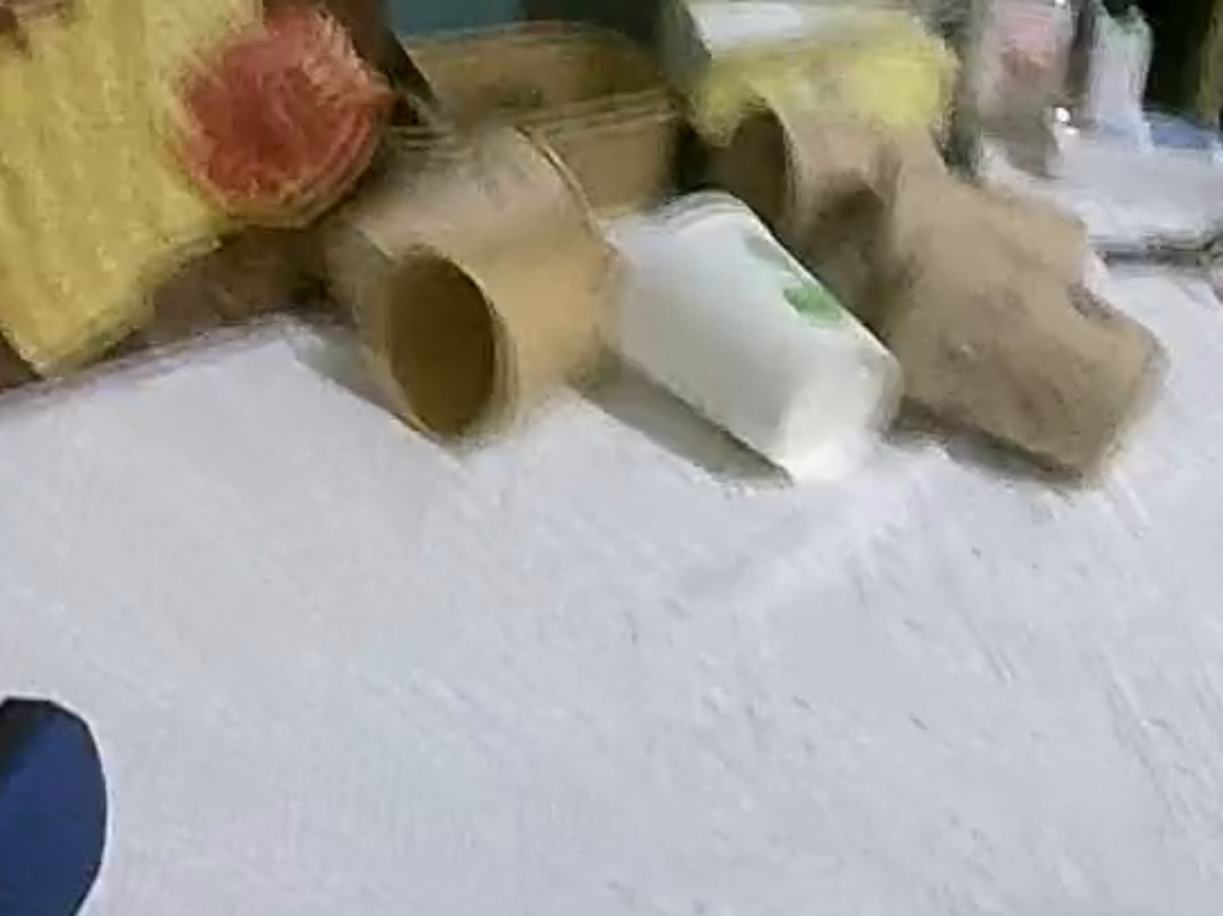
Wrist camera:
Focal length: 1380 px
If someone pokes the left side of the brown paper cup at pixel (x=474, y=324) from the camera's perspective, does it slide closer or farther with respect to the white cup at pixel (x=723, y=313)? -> Closer.
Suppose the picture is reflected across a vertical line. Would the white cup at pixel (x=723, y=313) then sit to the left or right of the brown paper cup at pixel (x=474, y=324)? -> Left.
